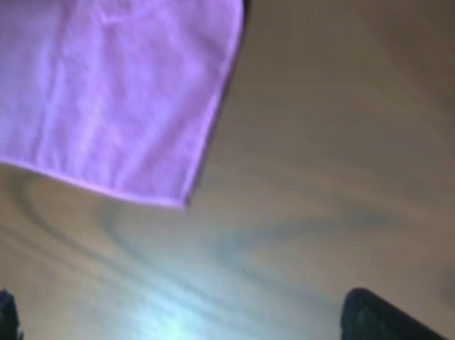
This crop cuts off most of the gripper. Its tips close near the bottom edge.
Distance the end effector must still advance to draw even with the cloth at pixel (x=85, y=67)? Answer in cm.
Approx. 29.5 cm
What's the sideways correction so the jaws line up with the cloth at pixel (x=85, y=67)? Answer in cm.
Left by 7.5 cm
